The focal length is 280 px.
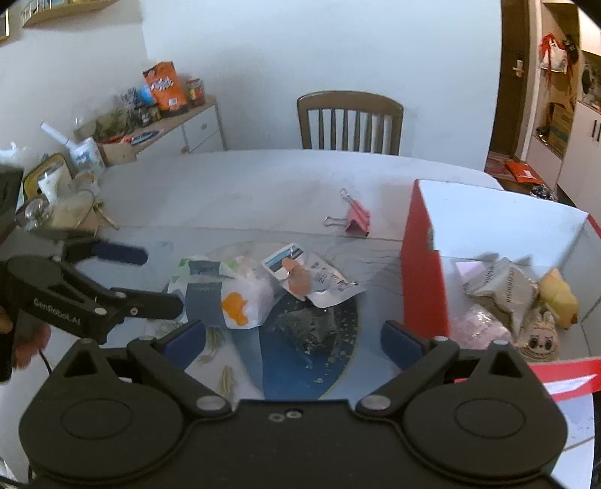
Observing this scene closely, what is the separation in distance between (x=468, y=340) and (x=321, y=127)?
115.0cm

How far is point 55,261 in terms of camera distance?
138 millimetres

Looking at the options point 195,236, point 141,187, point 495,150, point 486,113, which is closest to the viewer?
point 195,236

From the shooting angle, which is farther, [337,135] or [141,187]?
[337,135]

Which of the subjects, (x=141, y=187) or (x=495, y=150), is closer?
(x=141, y=187)

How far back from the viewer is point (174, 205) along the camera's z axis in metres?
0.495

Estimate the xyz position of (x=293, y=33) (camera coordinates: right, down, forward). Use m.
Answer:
(-0.006, -0.913, 0.878)

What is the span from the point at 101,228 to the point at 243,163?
341 millimetres

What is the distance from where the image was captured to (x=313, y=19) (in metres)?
0.819

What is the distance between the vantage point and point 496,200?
0.259 m

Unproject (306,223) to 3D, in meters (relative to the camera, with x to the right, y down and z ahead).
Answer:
(0.017, -0.049, 0.410)

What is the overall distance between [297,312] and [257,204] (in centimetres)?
24.6

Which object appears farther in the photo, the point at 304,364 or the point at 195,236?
the point at 195,236

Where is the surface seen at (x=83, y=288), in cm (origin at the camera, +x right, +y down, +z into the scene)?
(-12.9, 1.9, 13.3)

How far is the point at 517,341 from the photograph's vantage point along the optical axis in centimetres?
21.0

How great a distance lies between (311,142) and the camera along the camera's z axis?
4.006ft

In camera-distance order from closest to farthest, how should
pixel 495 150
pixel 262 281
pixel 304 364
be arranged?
pixel 304 364 < pixel 262 281 < pixel 495 150

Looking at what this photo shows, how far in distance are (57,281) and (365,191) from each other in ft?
1.470

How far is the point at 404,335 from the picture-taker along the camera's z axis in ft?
0.341

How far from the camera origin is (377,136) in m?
1.084

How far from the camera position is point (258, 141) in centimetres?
127.8

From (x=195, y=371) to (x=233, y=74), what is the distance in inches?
49.07

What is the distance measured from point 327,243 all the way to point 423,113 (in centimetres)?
100.8
